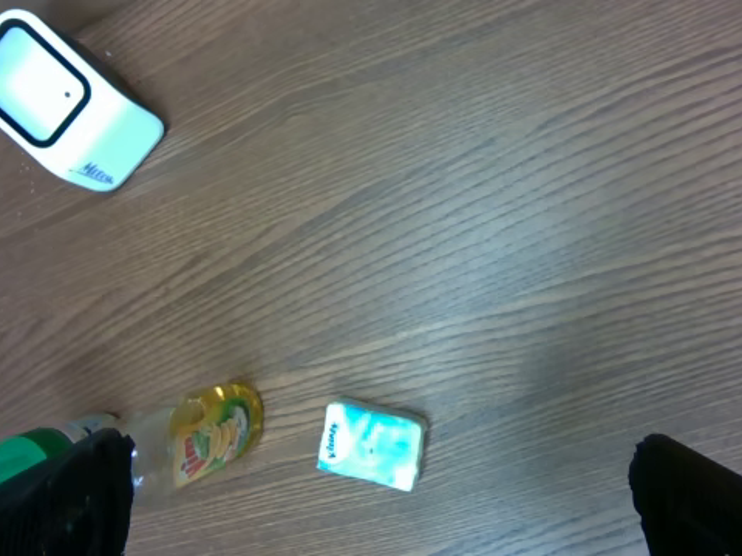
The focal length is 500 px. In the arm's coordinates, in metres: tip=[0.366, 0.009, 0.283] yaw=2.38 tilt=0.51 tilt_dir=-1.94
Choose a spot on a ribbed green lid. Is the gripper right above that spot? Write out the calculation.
Ribbed green lid: at (22, 450)
Where the gripper would land: (477, 338)
Offset right in the image ≈ -0.330 m
Offset up in the image ≈ -0.087 m
Image right, in the arm's axes = (cos(yaw), sin(yaw)) = (cos(2.38), sin(2.38)) = (-0.724, 0.690)
Image up, in the arm's axes = (-sin(yaw), cos(yaw)) = (-0.690, -0.724)
Move = offset right · image right + offset up · image up = -0.330 · (-0.724, 0.690) + (-0.087) · (-0.690, -0.724) = (0.299, -0.165) m
New position = tip + move = (0.366, 0.009) + (0.299, -0.165) = (0.665, -0.156) m
Length of the move = √(0.299² + (-0.165)²) = 0.342 m
Lined up (within 0.02 m)? 0.342 ≥ 0.02, so no
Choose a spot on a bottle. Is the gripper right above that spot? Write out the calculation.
Bottle: at (194, 434)
Where the gripper would land: (477, 338)
Offset right in the image ≈ -0.180 m
Offset up in the image ≈ -0.062 m
Image right, in the arm's axes = (cos(yaw), sin(yaw)) = (cos(2.38), sin(2.38)) = (-0.724, 0.690)
Image up, in the arm's axes = (-sin(yaw), cos(yaw)) = (-0.690, -0.724)
Move = offset right · image right + offset up · image up = -0.180 · (-0.724, 0.690) + (-0.062) · (-0.690, -0.724) = (0.173, -0.079) m
New position = tip + move = (0.366, 0.009) + (0.173, -0.079) = (0.539, -0.070) m
Length of the move = √(0.173² + (-0.079)²) = 0.190 m
Lined up (within 0.02 m)? 0.190 ≥ 0.02, so no
